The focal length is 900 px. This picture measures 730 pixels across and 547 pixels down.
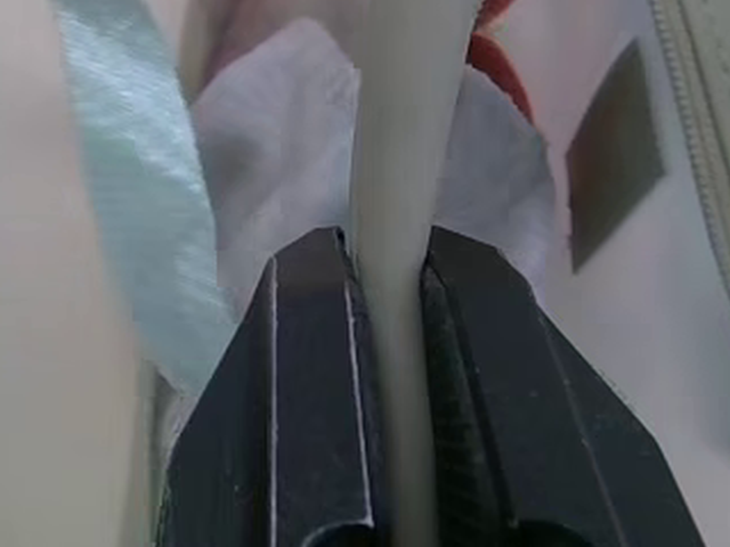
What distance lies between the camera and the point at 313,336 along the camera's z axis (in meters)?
0.07

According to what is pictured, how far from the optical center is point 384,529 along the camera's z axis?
0.06m

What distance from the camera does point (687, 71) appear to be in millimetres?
93

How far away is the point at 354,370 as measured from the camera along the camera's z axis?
0.219ft

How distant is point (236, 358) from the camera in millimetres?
69

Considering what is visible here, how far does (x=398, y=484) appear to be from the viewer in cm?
6.9

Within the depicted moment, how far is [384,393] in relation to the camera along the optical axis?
0.07 meters

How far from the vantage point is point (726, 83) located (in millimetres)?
93

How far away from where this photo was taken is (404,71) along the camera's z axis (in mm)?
82
